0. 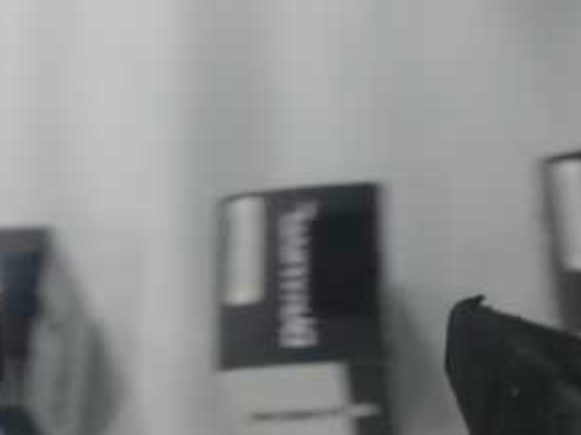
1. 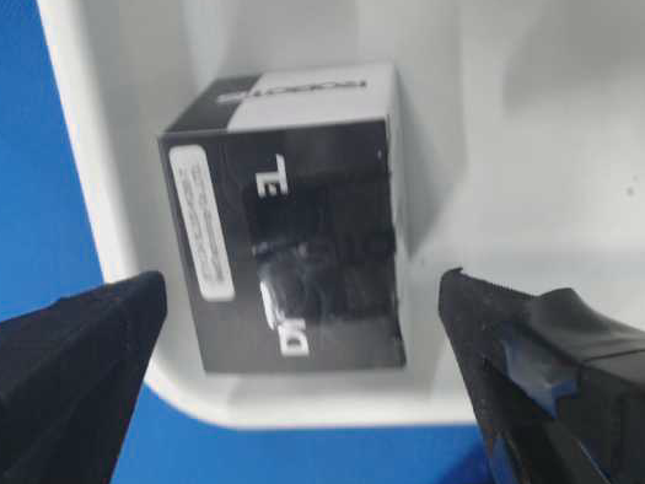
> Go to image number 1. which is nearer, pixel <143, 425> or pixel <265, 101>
Pixel <265, 101>
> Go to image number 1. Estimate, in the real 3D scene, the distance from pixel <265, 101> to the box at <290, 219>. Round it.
3cm
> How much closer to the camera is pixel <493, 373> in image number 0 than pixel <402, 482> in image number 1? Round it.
12cm
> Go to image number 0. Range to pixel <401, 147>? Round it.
45cm
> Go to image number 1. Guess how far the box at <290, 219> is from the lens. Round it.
16cm
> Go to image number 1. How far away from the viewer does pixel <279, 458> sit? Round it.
26cm
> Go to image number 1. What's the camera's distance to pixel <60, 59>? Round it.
17cm
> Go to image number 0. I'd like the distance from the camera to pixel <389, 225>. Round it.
43cm
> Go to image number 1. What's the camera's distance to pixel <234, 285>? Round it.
17cm
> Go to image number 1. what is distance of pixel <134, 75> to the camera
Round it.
19cm
